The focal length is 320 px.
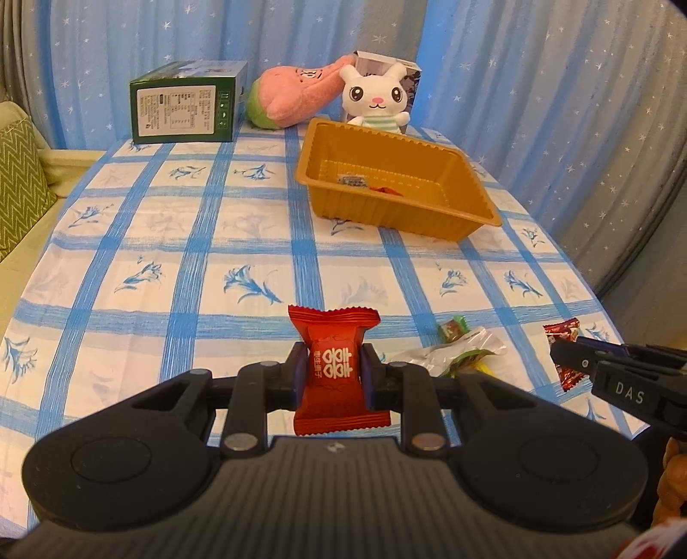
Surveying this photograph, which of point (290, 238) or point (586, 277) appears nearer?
point (290, 238)

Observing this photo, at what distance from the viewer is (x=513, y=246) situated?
454mm

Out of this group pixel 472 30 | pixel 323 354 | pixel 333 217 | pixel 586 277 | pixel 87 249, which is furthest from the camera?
pixel 586 277

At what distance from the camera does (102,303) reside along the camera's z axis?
255 millimetres

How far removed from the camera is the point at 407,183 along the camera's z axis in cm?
51.5

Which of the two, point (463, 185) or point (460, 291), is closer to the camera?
point (460, 291)

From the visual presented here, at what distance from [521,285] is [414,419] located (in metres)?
0.402

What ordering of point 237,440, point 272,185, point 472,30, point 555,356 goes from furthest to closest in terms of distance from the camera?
point 472,30 → point 272,185 → point 555,356 → point 237,440

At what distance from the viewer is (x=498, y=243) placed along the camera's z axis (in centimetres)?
45.3

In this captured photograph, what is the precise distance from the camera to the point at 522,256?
442 millimetres

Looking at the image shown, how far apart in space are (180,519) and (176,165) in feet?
1.693

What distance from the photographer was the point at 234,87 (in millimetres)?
465

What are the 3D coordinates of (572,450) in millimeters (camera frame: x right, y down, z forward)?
(51, 38, 46)

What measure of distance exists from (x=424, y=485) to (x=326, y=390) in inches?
3.45

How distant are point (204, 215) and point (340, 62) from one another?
0.423 m

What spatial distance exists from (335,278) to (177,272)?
0.548 ft

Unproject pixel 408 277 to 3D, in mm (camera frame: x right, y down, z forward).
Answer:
(85, 6, 361)

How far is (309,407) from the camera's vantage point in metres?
0.132

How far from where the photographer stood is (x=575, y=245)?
3.451 feet

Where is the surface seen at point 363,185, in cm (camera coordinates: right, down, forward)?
(4.1, -12.2, 44.1)

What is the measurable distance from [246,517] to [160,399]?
0.051 m

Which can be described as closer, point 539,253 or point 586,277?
point 539,253

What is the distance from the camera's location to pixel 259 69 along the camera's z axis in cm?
73.9
